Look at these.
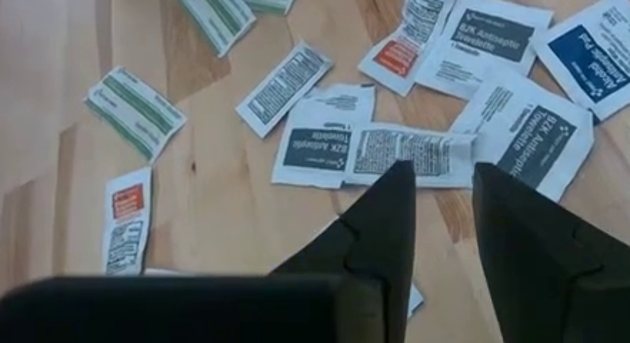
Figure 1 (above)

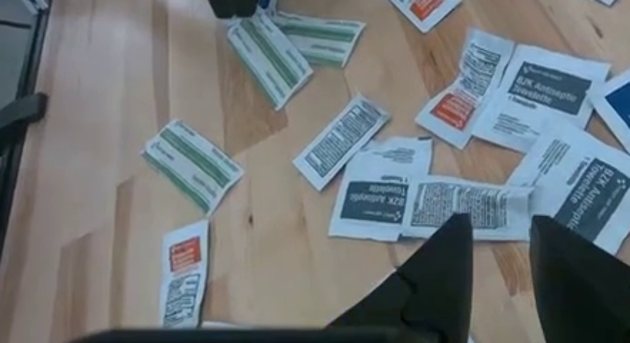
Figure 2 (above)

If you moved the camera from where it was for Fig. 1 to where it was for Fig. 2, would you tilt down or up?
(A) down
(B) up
B
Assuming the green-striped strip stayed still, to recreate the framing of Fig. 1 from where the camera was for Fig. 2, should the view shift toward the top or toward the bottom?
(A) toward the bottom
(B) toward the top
A
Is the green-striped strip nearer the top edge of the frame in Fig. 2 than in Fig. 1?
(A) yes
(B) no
B
